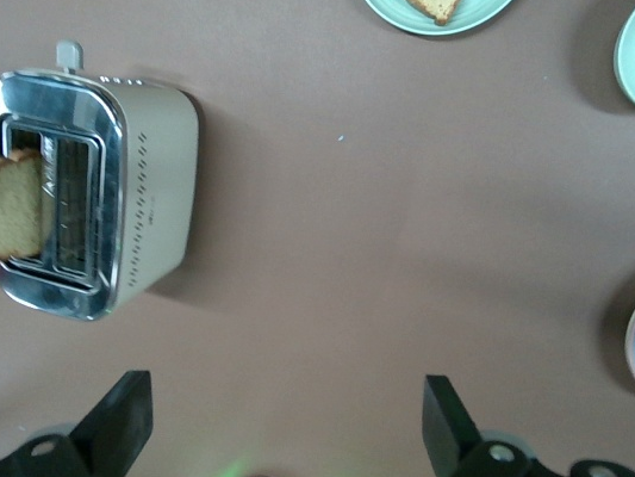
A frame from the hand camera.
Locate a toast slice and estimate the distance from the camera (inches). x=4, y=206, 17 in
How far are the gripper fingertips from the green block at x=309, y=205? Green block not visible
